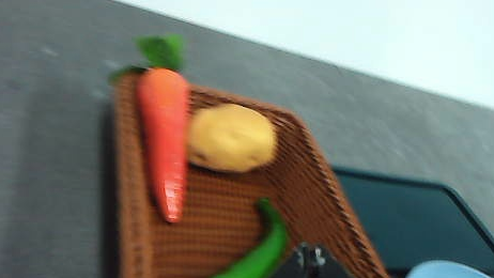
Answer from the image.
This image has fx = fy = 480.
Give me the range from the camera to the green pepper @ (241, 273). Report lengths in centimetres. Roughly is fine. approx. 34 centimetres
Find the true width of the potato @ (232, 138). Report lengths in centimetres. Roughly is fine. approx. 8 centimetres
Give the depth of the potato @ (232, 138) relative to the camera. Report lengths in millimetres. approx. 437 millimetres
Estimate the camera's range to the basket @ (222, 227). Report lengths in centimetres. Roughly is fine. approx. 42 centimetres
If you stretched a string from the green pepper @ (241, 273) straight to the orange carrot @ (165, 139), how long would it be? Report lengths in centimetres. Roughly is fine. approx. 13 centimetres
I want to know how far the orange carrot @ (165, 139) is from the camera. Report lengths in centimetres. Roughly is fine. approx. 40 centimetres
